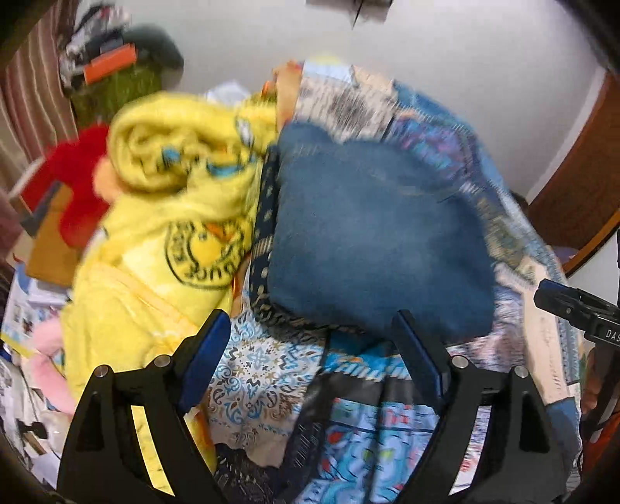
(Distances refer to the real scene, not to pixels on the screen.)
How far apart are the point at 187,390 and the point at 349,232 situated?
152 millimetres

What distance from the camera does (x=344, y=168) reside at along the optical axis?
209mm

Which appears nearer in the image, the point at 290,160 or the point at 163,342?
the point at 163,342

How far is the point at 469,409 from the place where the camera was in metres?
0.044

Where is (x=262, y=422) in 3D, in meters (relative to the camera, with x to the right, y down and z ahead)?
(-0.045, 0.161, 0.178)

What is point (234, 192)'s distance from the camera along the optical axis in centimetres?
25.0

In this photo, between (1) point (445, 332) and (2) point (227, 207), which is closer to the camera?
(1) point (445, 332)

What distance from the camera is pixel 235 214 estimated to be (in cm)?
25.7

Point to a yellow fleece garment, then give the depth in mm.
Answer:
[163,217], 232 mm

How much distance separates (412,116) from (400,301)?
0.511 metres

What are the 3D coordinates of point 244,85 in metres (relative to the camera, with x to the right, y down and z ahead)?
(-0.379, -0.949, 1.095)

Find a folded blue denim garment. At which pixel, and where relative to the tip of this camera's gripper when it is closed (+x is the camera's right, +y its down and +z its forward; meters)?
(372, 240), offset (0.049, -0.042, 0.052)

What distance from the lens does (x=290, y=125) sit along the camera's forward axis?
0.274 m

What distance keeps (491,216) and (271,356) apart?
1.237ft

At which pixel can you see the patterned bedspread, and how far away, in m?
[267,372], 0.204 m

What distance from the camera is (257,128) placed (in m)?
0.322

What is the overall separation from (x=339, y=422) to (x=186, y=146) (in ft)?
1.121

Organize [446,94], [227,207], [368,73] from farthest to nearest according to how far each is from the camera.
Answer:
[446,94], [368,73], [227,207]

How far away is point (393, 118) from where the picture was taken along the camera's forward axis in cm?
46.4

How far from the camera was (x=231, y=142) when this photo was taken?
266 millimetres
